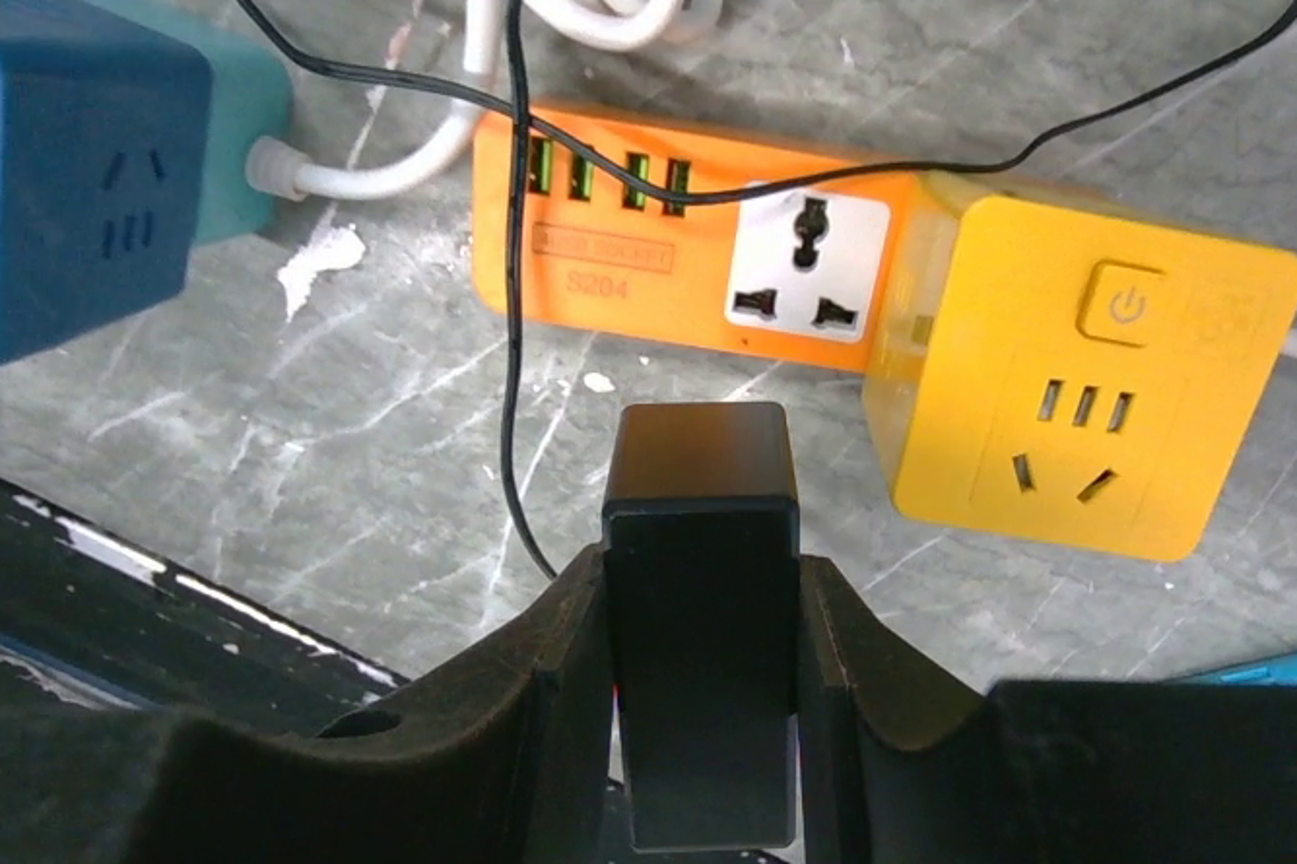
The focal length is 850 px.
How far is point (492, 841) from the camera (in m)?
0.070
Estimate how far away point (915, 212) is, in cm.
17.8
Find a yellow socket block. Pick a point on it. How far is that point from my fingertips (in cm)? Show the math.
Where the fingertips would meet: pixel (718, 568), depth: about 14.9 cm
Yellow socket block: pixel (1088, 321), depth: about 13.8 cm
Forward = object depth - fingertip depth = 13.8 - 14.9 = -1.1 cm
Right of the fingertips: about 6.1 cm
Down from the fingertips: about -4.2 cm
Straight-line distance = sqrt(forward^2 + right^2 + down^2) = sqrt((-1.1)^2 + 6.1^2 + (-4.2)^2) = 7.5 cm
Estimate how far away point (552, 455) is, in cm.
25.5
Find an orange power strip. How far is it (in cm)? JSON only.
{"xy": [750, 280], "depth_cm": 19.9}
